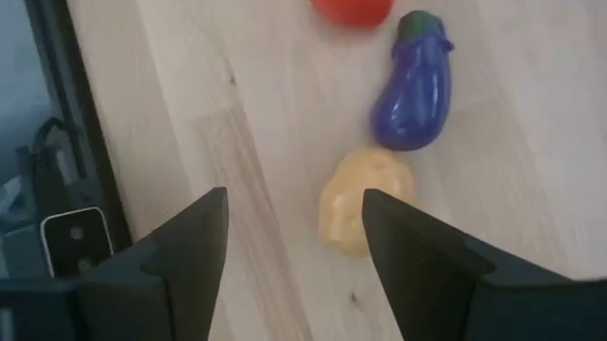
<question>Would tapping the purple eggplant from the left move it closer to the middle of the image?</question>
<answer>No</answer>
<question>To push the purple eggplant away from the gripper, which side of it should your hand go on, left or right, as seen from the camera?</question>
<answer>Left</answer>
